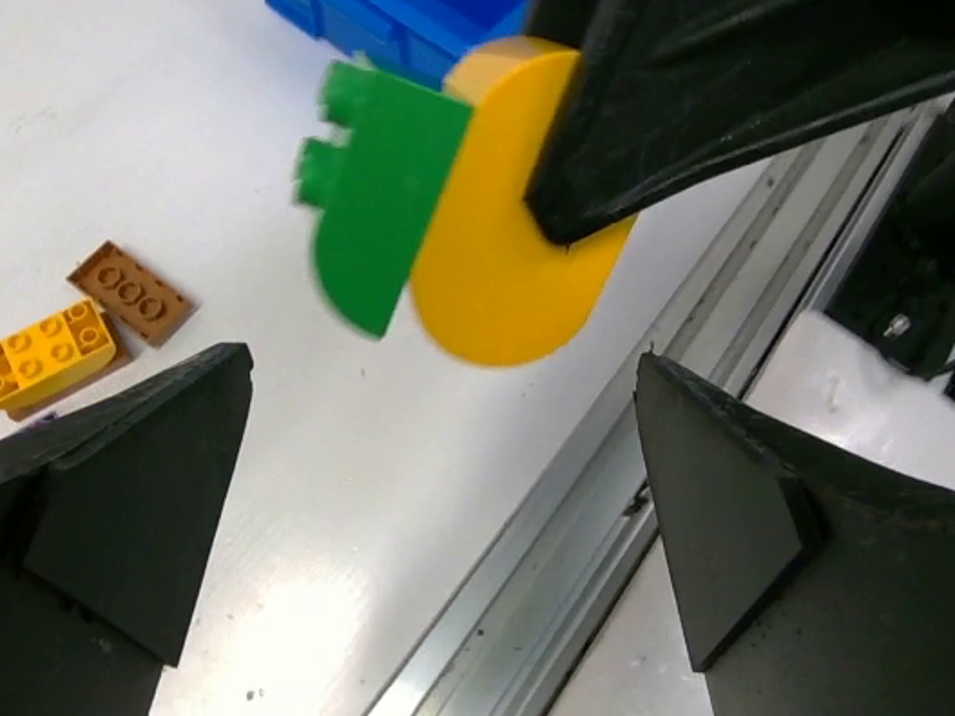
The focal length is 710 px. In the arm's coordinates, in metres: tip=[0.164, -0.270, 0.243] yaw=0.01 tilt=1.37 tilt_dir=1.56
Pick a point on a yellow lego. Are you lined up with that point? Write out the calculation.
Yellow lego: pixel (58, 352)
Going straight down, the gripper lands at: (438, 367)
Offset right in the image ≈ -0.185 m
Offset up in the image ≈ 0.080 m
Image right, in the arm's axes = (cos(yaw), sin(yaw)) = (cos(0.01), sin(0.01)) = (1.000, 0.010)
Image up, in the arm's axes = (-sin(yaw), cos(yaw)) = (-0.010, 1.000)
Move = offset right × image right + offset up × image up = -0.185 × (1.000, 0.010) + 0.080 × (-0.010, 1.000) = (-0.186, 0.078) m
New position = tip + move = (0.164, -0.270) + (-0.186, 0.078) = (-0.022, -0.192) m
Distance to move = √((-0.186)² + 0.078²) = 0.202 m
Lined up (within 0.02 m)? 0.202 ≥ 0.02, so no
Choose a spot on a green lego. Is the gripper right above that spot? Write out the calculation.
Green lego: pixel (372, 180)
Going straight down, the gripper lands at: (438, 367)
Offset right in the image ≈ -0.014 m
Offset up in the image ≈ 0.016 m
Image right, in the arm's axes = (cos(yaw), sin(yaw)) = (cos(0.01), sin(0.01)) = (1.000, 0.010)
Image up, in the arm's axes = (-sin(yaw), cos(yaw)) = (-0.010, 1.000)
Move = offset right × image right + offset up × image up = -0.014 × (1.000, 0.010) + 0.016 × (-0.010, 1.000) = (-0.014, 0.016) m
New position = tip + move = (0.164, -0.270) + (-0.014, 0.016) = (0.150, -0.254) m
Distance to move = √((-0.014)² + 0.016²) = 0.021 m
Lined up (within 0.02 m)? 0.021 ≥ 0.02, so no
